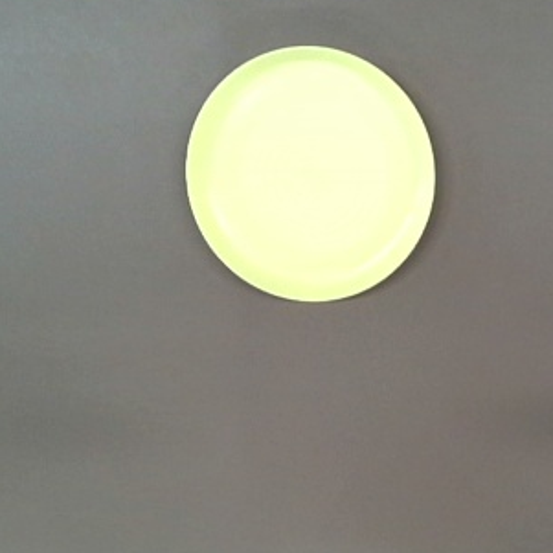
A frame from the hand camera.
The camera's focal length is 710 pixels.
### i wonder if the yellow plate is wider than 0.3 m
no

